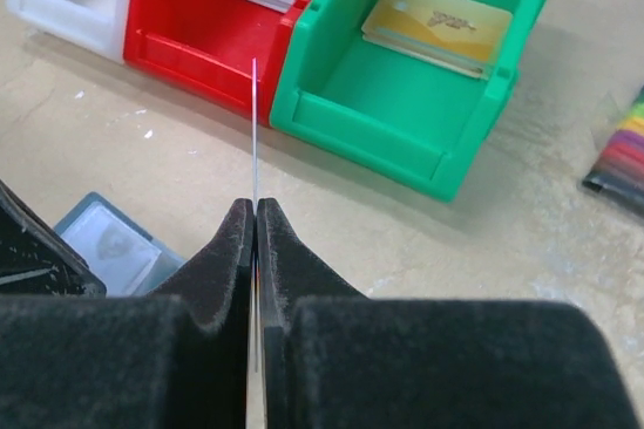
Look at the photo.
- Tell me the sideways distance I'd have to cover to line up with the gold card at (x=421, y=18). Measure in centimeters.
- 12.0 cm right.
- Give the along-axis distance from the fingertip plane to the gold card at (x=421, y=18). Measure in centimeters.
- 23.1 cm.
